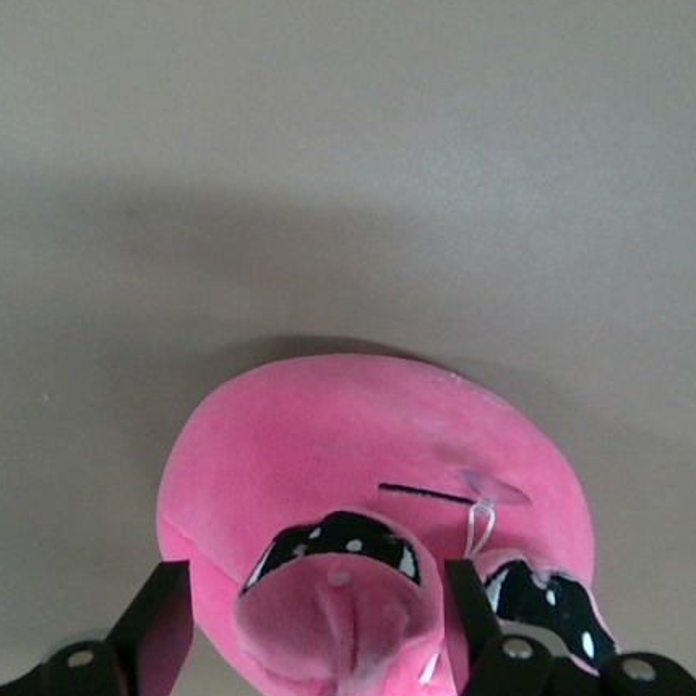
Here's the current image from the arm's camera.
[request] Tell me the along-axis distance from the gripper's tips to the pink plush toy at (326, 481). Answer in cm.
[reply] 4.6 cm
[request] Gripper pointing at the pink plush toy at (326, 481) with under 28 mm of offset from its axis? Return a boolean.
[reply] true
